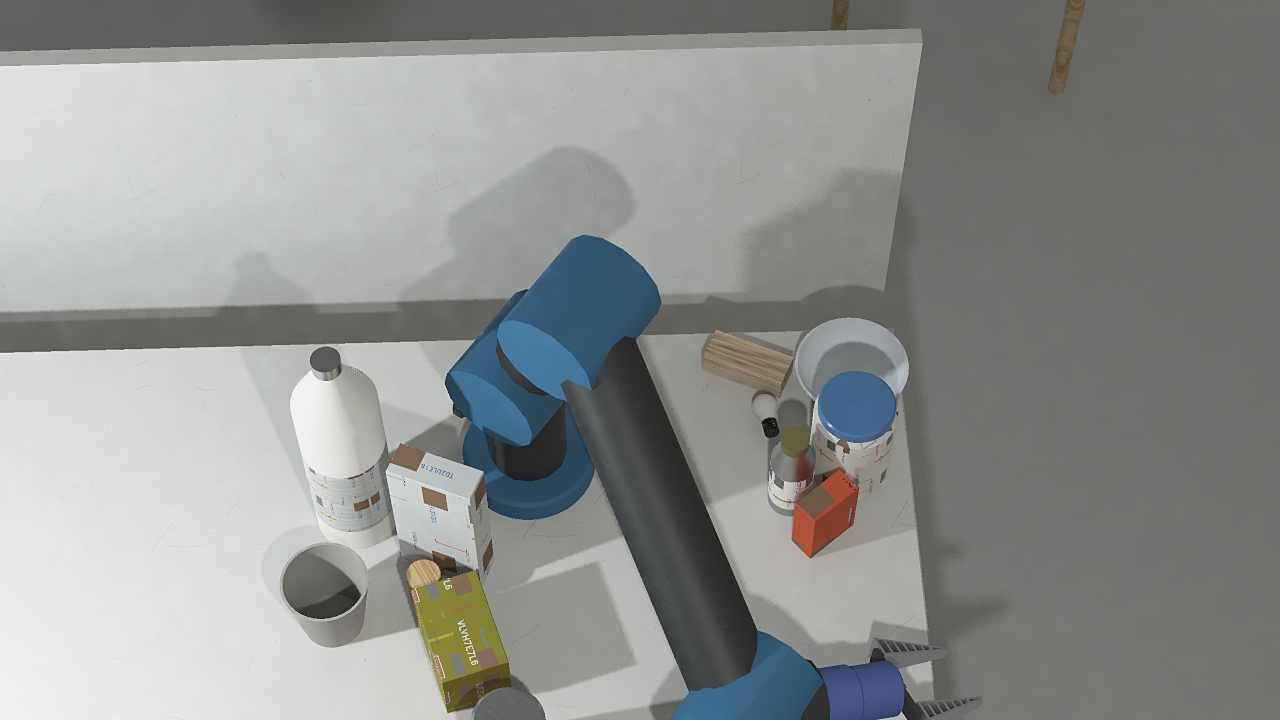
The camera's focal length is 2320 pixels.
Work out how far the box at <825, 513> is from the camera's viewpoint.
2.42 metres
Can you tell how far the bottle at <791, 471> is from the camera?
2.43 metres
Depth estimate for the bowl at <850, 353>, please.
2.62 metres
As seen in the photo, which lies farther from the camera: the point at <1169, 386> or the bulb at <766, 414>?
the point at <1169, 386>
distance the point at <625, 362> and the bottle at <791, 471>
0.32 metres
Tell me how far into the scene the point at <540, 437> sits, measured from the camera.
2.42 metres
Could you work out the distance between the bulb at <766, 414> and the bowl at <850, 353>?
0.14 metres
